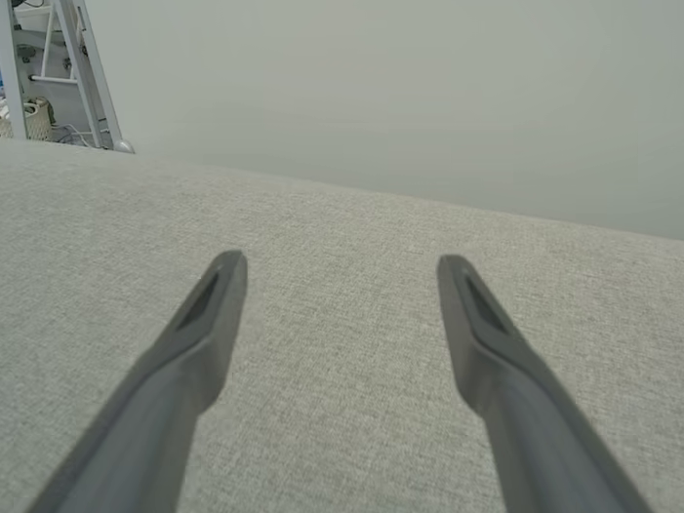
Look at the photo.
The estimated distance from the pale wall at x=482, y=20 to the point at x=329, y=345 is 14.8 in.
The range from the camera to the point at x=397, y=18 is 18.6 in.
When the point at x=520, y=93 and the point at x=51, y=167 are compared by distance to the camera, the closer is the point at x=51, y=167.
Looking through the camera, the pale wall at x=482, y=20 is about 17.2 in away.
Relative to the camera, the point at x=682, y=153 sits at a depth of 16.8 in.
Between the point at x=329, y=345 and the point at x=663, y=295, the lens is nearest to the point at x=329, y=345.
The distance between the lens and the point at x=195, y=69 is 24.9 in.
